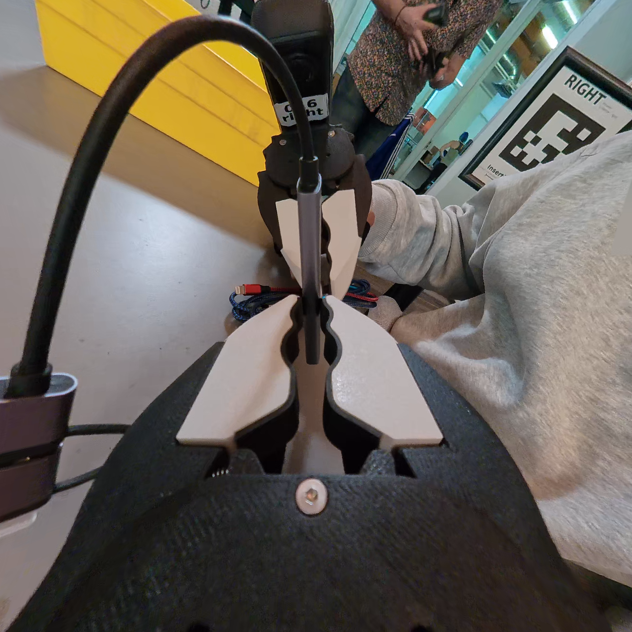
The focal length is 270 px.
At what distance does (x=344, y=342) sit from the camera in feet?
0.309

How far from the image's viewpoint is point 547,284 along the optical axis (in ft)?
0.781

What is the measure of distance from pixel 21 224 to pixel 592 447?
0.422 metres

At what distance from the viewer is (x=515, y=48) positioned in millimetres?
3244

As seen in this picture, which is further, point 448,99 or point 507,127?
point 448,99

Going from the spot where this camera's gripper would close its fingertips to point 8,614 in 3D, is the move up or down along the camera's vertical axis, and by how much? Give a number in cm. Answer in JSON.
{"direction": "down", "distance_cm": 10.1}

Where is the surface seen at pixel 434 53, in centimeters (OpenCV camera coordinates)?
(50.3, -110.9, 112.0)

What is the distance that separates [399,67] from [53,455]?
5.382ft

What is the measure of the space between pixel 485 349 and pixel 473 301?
97 millimetres

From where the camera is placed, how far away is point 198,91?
0.943ft

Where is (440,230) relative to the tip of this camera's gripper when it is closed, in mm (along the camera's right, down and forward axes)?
(174, -109, 224)

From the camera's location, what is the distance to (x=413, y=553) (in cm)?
4.3

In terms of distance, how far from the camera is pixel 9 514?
60mm

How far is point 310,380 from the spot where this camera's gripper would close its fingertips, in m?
0.087

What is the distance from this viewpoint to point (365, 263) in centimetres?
39.7

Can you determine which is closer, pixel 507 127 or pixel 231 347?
pixel 231 347

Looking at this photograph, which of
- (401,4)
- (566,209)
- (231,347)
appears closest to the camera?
(231,347)

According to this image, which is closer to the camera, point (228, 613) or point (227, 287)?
point (228, 613)

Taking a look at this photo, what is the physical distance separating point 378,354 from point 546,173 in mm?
367

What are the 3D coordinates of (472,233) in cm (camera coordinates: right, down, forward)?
(23.0, -12.1, 39.0)

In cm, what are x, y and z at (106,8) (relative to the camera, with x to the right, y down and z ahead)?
(-19.2, -28.1, 24.2)

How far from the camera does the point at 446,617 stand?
0.037 metres

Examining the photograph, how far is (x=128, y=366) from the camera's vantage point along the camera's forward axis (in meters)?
0.143

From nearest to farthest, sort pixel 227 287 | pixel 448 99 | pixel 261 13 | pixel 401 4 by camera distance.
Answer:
1. pixel 261 13
2. pixel 227 287
3. pixel 401 4
4. pixel 448 99

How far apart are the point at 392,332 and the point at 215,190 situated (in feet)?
1.008

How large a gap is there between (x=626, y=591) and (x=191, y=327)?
0.345 m

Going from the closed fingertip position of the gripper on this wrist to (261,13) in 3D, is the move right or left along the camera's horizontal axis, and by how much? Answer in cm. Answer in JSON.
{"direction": "left", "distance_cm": 2.7}
